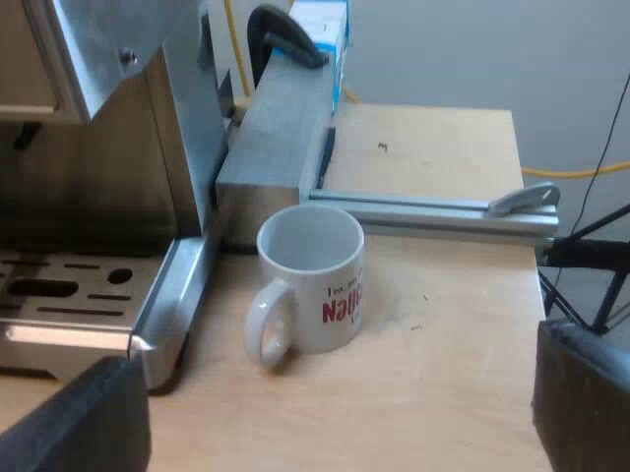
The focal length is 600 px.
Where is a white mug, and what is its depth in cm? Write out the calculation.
Position in the image: (307, 310)
Edge pixels: (302, 351), (308, 204)
Size in pixels = sqrt((308 - 302)^2 + (351 - 204)^2) = 147 px
Physical size: about 11.8 cm
Depth = focal length * physical size / size in pixels = 600 * 11.8 / 147 = 48.2 cm
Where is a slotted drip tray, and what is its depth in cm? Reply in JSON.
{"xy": [77, 289], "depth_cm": 46.8}
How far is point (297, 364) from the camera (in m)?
0.481
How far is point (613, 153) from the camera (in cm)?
149.1
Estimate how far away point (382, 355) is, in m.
0.486
